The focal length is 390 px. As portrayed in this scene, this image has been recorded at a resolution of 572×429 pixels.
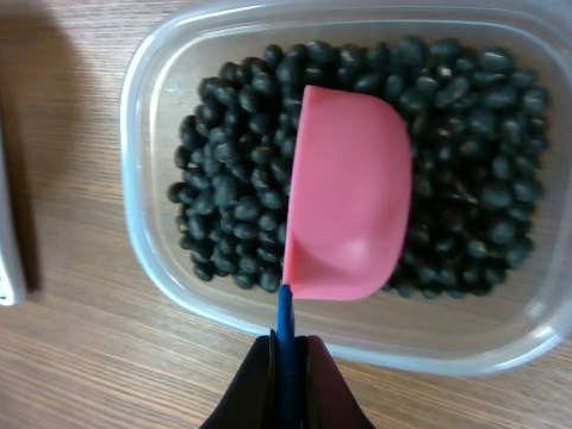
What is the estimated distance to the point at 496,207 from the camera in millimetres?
131

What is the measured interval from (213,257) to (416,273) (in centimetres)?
8.0

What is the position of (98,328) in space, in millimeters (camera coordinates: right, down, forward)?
(-140, 85, 290)

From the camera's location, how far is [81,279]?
0.284m

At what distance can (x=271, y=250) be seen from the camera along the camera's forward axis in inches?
5.88

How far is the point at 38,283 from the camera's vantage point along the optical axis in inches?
11.95

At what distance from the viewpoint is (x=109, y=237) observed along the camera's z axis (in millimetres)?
266

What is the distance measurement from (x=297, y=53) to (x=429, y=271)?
92 millimetres

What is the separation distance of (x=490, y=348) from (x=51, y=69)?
30.8 cm

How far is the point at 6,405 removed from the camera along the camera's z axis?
361mm

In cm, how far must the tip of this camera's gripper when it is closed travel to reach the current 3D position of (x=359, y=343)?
13.1

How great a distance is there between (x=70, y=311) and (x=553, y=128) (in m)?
0.322

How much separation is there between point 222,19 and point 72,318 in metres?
0.264

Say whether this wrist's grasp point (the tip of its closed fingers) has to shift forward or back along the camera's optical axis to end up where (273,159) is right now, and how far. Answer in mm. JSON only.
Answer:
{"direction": "forward", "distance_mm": 49}

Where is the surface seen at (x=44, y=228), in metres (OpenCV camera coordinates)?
(-0.179, 0.010, 0.288)

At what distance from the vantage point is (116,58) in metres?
0.233

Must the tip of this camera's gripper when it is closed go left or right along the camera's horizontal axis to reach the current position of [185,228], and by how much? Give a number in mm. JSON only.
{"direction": "left", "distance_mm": 44}

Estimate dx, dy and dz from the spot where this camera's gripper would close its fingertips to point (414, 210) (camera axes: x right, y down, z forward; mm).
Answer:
(45, -36, 44)

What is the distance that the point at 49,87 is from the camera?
256mm

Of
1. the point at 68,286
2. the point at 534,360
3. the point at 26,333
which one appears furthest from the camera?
the point at 26,333

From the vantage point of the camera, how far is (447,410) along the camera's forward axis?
0.669 feet

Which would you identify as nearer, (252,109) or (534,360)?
(252,109)

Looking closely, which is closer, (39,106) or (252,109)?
(252,109)

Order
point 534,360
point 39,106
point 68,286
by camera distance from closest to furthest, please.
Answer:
1. point 534,360
2. point 39,106
3. point 68,286

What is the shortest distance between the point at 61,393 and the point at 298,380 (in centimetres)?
33.4

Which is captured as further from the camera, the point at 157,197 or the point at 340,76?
the point at 157,197

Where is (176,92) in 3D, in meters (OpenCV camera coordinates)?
(-0.044, -0.050, 0.157)
